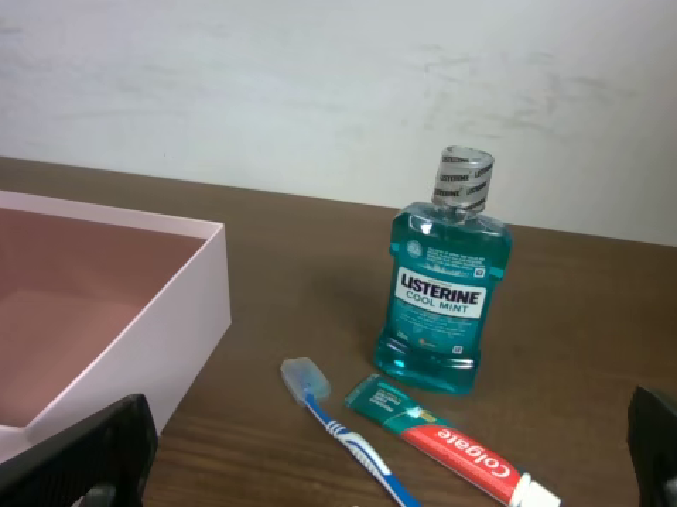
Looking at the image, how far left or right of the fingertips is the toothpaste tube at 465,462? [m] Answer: 0.053 m right
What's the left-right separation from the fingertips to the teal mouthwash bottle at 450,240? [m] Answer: 0.044 m right
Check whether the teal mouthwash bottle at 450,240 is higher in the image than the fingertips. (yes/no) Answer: Yes
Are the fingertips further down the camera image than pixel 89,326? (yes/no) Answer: Yes
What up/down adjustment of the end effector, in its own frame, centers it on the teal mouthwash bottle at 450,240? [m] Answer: 0.038 m down
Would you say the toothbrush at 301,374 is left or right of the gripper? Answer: Left
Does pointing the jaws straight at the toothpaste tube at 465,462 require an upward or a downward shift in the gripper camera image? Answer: Down
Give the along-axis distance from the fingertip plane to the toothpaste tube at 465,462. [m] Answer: 0.121 m
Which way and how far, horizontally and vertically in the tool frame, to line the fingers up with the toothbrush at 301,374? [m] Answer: 0.054 m left, 0.146 m down
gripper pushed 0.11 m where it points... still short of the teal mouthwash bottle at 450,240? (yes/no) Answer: Yes
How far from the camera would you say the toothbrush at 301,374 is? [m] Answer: 0.328 m
